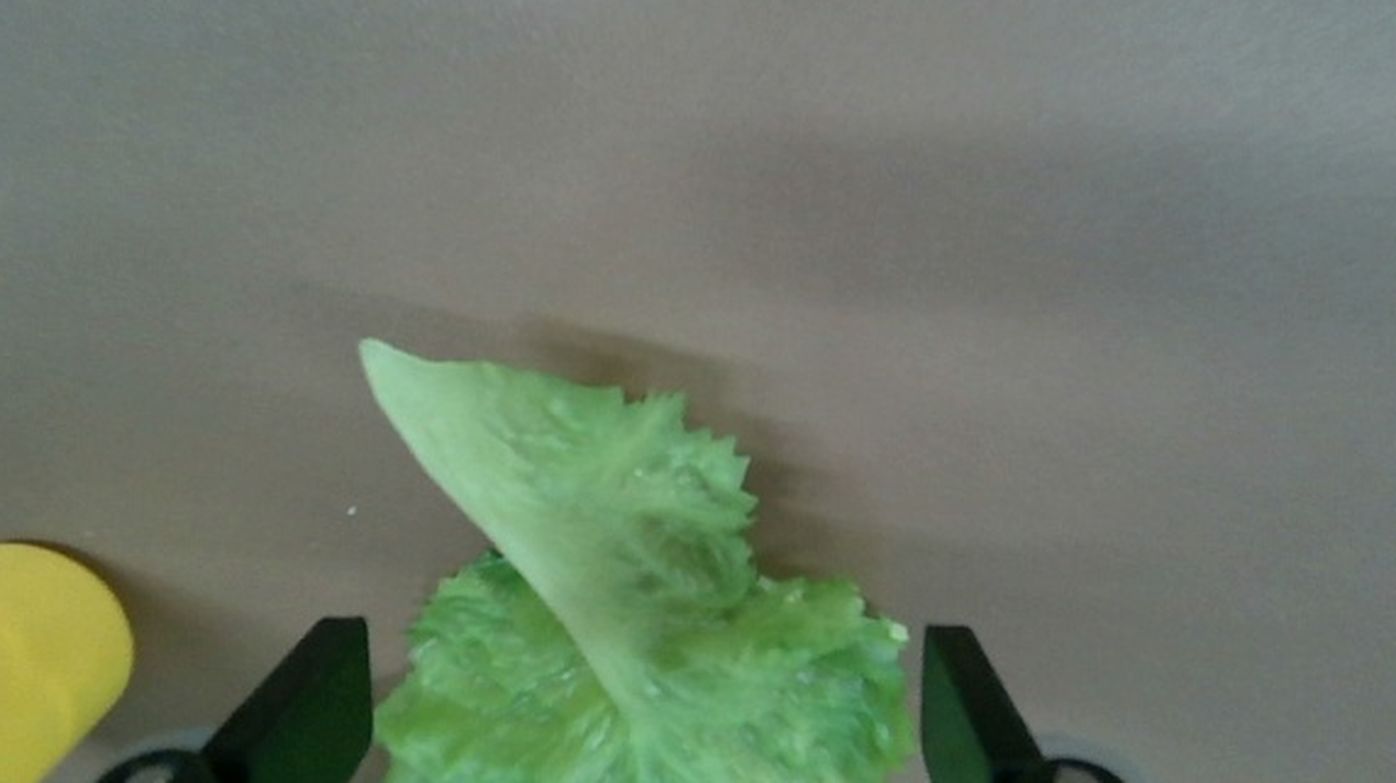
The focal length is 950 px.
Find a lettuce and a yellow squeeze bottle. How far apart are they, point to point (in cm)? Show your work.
Lettuce: pixel (626, 706), depth: about 17.7 cm
Yellow squeeze bottle: pixel (30, 632), depth: about 18.5 cm
Gap across the image: about 11.9 cm
Depth gap = 18.5 - 17.7 = 0.8 cm
Distance = sqrt(gap across the image^2 + depth gap^2) = sqrt(11.9^2 + 0.8^2) = 11.9 cm
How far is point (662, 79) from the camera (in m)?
0.17
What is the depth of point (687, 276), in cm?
17.9
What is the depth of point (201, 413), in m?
0.19
